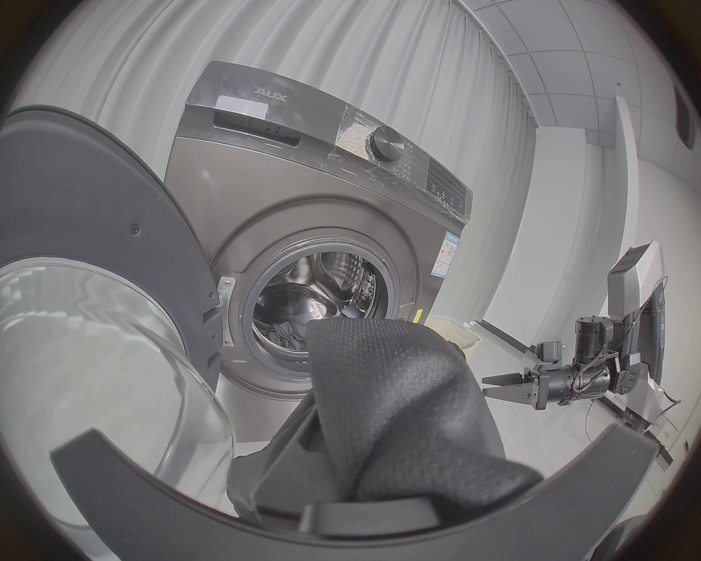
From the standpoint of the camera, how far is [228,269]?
0.258 meters

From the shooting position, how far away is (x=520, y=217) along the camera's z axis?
177.7cm

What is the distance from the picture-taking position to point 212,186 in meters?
0.199

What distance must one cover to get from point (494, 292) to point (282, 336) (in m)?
2.568

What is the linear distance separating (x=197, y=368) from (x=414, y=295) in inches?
17.73

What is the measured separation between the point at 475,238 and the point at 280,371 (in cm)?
171.0

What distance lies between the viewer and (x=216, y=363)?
24.0cm

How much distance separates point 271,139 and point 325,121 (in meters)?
0.081

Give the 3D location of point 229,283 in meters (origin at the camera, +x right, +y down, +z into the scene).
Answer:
(-0.190, 0.006, 0.264)

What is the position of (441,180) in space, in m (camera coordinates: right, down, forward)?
(0.190, -0.209, 0.348)

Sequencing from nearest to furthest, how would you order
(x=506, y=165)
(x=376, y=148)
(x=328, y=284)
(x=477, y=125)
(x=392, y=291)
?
(x=376, y=148)
(x=392, y=291)
(x=328, y=284)
(x=477, y=125)
(x=506, y=165)

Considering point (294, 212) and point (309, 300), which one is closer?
point (294, 212)

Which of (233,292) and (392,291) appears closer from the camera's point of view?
(233,292)

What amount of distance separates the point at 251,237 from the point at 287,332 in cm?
37.1

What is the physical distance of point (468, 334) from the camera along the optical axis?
0.894 meters

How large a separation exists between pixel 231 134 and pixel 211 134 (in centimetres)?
2.7

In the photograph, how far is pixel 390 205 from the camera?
0.320 metres

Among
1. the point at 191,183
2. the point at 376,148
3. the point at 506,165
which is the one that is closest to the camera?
the point at 191,183

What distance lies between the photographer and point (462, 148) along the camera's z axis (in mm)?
1011

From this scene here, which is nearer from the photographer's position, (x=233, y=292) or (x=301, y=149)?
(x=301, y=149)

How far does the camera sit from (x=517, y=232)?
1.857m

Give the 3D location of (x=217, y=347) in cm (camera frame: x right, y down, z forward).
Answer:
(-20.0, 10.2, 23.9)

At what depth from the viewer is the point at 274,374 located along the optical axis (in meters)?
0.362
